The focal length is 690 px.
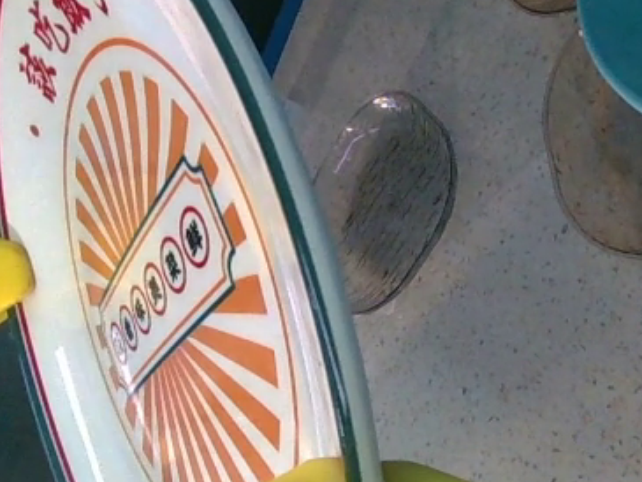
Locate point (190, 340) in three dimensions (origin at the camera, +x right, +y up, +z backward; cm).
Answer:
(-2.8, -2.1, -14.9)

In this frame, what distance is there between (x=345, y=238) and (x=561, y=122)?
197mm

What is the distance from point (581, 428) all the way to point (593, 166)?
0.129 meters

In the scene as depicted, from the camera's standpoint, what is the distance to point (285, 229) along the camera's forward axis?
0.241ft

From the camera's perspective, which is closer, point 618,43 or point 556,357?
point 618,43

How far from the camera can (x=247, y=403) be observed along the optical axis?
0.439ft

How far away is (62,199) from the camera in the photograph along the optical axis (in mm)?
192

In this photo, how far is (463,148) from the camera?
0.426 m

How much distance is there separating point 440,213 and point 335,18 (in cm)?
24.9

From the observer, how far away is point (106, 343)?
0.631 feet

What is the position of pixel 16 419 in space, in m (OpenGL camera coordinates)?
(-0.329, -0.194, -0.763)

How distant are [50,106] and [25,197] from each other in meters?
0.036

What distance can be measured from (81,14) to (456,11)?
0.363 m

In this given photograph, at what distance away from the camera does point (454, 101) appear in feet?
1.452

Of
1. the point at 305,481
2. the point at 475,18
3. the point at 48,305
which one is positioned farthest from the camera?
the point at 475,18

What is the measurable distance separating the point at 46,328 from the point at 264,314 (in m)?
0.115

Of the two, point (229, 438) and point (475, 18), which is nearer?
point (229, 438)

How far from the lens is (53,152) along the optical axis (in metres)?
0.186

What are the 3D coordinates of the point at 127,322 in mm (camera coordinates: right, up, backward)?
(-48, -21, -176)

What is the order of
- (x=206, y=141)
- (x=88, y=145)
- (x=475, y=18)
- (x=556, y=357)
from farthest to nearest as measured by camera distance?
(x=475, y=18), (x=556, y=357), (x=88, y=145), (x=206, y=141)

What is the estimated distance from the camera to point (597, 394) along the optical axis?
12.31 inches

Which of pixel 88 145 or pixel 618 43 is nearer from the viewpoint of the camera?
pixel 618 43

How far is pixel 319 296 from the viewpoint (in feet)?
0.234
